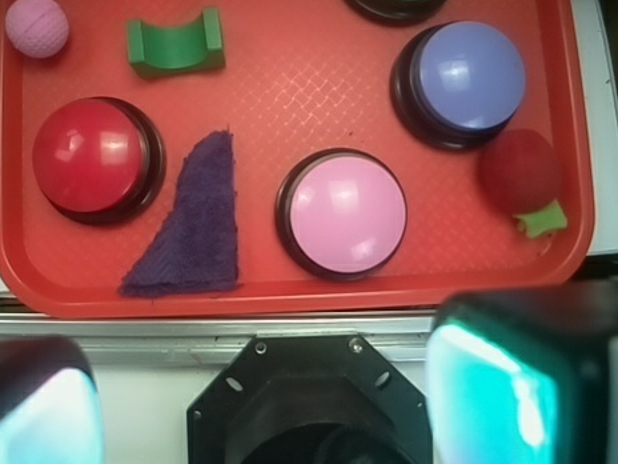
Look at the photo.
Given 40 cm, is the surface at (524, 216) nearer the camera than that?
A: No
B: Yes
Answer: B
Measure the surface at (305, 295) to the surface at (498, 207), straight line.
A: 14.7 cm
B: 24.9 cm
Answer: A
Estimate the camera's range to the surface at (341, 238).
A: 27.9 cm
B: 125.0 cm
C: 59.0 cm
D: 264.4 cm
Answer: A
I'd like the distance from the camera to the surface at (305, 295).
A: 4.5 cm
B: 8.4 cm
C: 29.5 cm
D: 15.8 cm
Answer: C
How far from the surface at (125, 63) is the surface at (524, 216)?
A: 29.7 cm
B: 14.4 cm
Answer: A
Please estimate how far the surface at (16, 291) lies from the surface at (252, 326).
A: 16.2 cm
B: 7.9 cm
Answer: A
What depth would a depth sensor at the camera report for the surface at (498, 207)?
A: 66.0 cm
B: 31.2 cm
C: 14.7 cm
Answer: B
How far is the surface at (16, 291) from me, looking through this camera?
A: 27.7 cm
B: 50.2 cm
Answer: A
